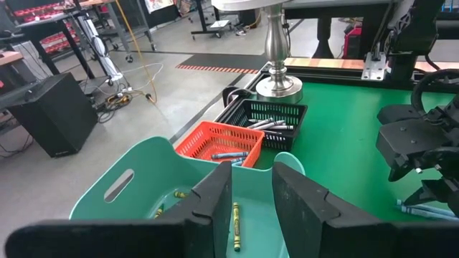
<question>To move the teal bin at [155, 173] onto the spot where the yellow-green crayon at [238, 236] is, which way and how far in camera left/right, up/down and forward/back? Report lengths in millimeters. Positive means right and down and forward.</question>
<answer>144, 82, -66</answer>
<question>Judging by the picture, is the orange bin at [216, 138] right of the gripper or left of it?</question>
<answer>left</answer>
<question>With the orange bin at [216, 138] as the destination, does the yellow-green crayon at [238, 236] travel closer to the camera or farther from the camera?</question>
<answer>farther</answer>
<question>is the yellow-green crayon at [238, 236] down or up from the orange bin at [216, 138] in the photo? one word answer</question>
<answer>down</answer>
